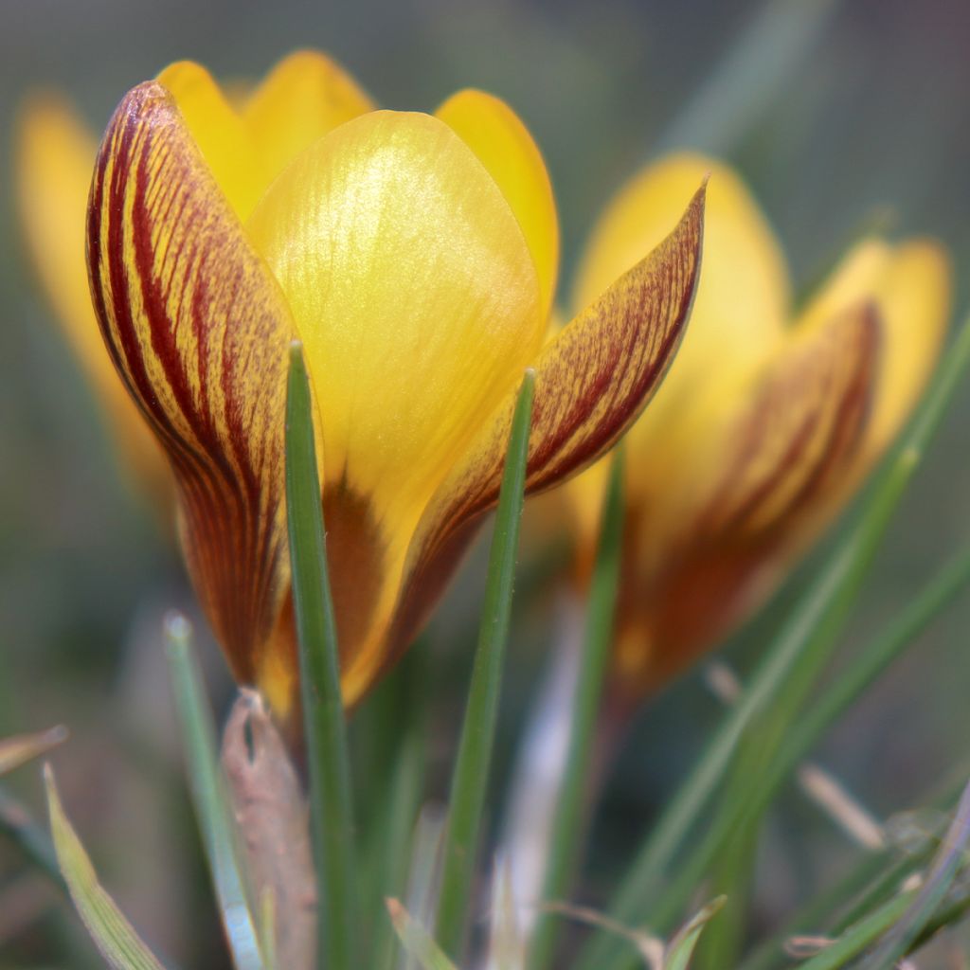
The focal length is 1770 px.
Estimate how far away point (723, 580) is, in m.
0.106
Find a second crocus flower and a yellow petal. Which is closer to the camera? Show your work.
Second crocus flower: pixel (750, 415), depth ≈ 10.1 cm
Yellow petal: pixel (200, 363), depth ≈ 7.7 cm
Depths: 7.7 < 10.1
Closer: yellow petal
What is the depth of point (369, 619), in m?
0.085
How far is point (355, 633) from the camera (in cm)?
8.6
